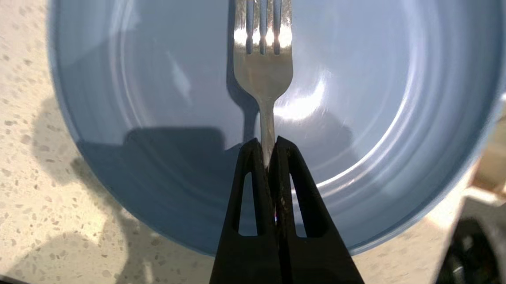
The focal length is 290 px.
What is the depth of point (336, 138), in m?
0.147
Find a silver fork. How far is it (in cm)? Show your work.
Location: (262, 47)
Edges: (239, 84), (290, 83)
Span in pixels = √((290 - 239)² + (84 - 83)²) = 51 px
Real span ≈ 2.3 cm
Distance = focal length × real span / span in pixels = 290 × 2.3 / 51 = 13.1 cm
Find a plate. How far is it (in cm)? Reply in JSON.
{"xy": [386, 109], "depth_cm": 14.5}
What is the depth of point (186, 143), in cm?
14.7
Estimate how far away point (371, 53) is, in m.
0.143
